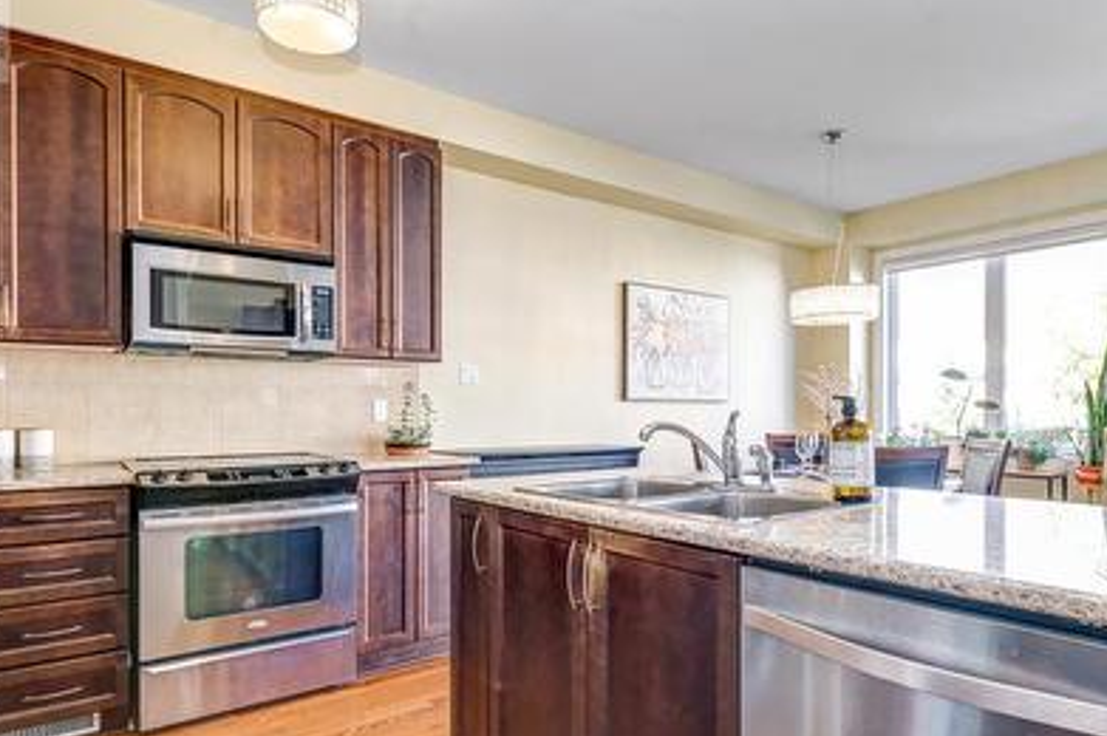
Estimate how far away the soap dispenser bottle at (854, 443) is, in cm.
177.4
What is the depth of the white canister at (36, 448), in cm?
265.8
